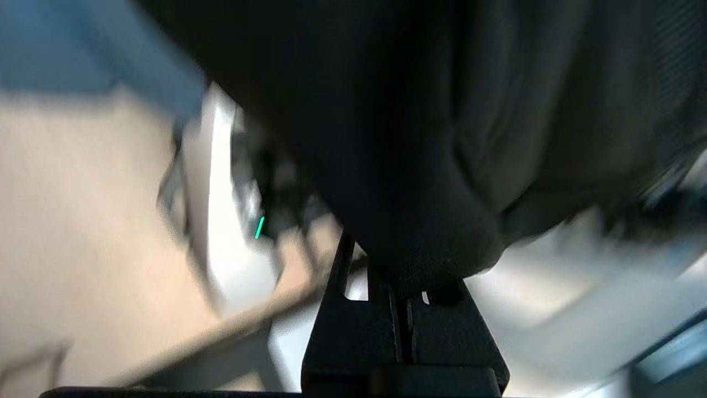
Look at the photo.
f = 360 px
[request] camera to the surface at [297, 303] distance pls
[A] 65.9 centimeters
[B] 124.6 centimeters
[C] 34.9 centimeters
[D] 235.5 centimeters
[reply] [C] 34.9 centimeters
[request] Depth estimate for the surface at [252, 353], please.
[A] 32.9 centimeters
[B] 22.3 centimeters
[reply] [A] 32.9 centimeters
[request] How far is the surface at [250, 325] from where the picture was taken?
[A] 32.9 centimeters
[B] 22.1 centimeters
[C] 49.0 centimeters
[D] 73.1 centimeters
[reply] [A] 32.9 centimeters
